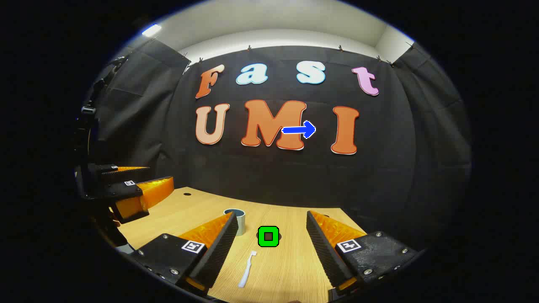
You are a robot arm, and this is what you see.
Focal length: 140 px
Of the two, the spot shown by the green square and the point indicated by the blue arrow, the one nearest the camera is the spot shown by the green square.
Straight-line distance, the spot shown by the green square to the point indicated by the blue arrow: 24.3 inches.
